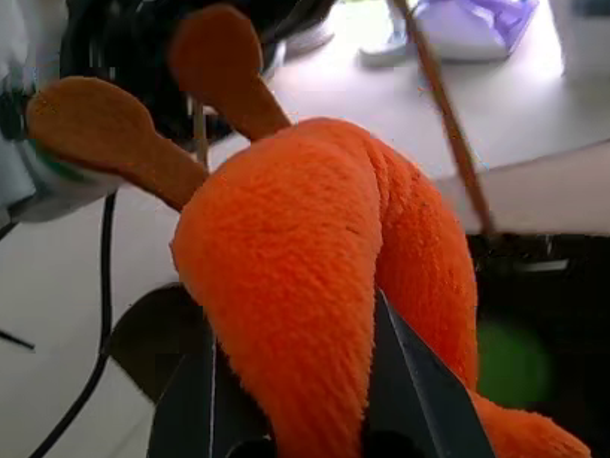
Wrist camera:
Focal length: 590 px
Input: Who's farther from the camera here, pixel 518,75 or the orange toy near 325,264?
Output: pixel 518,75
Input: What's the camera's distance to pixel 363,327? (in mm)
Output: 68 mm
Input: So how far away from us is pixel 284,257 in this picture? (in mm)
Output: 71 mm
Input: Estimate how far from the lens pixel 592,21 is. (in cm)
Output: 45.1 cm
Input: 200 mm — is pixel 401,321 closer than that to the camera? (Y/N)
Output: Y
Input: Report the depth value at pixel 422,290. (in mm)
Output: 104 mm
